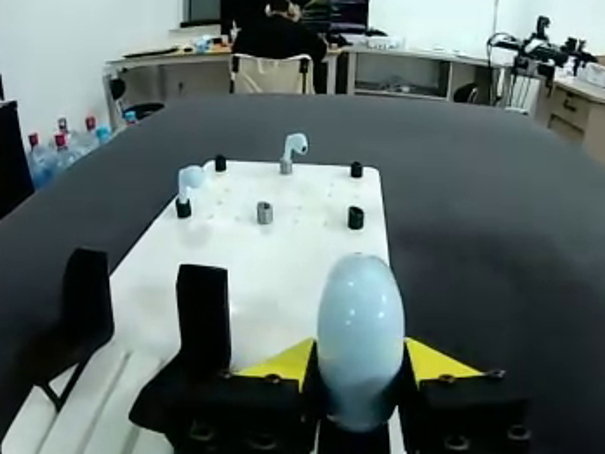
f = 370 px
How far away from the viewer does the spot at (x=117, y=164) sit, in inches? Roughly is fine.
14 inches, roughly.
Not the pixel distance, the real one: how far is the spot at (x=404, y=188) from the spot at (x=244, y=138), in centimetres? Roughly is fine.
Somewhere around 21 centimetres.
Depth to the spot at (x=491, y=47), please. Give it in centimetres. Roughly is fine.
Estimated at 187 centimetres.
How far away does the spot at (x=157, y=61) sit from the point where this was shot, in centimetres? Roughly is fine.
Somewhere near 216 centimetres.
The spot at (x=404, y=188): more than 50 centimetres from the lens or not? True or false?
False.
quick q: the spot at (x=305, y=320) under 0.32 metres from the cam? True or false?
True.
